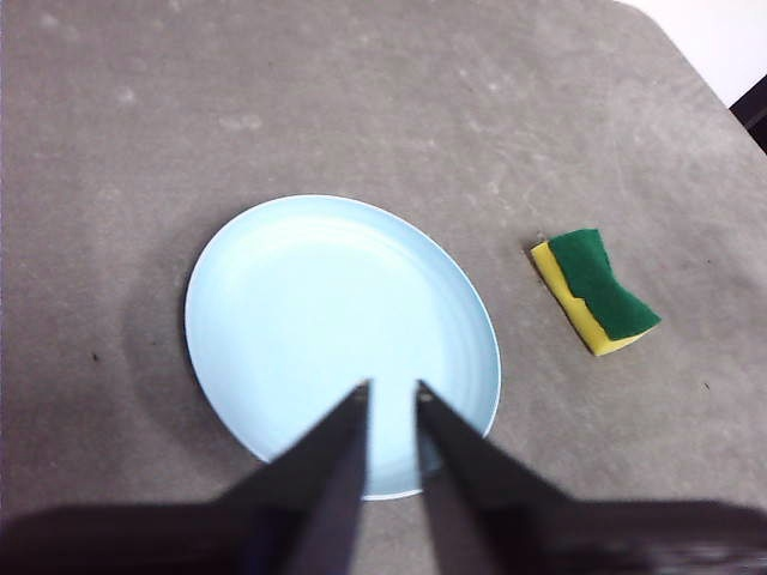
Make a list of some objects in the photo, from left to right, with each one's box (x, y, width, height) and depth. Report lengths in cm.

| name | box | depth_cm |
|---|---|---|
| light blue plate | [186, 195, 314, 305] | 34.7 |
| green and yellow sponge | [531, 229, 129, 127] | 46.0 |

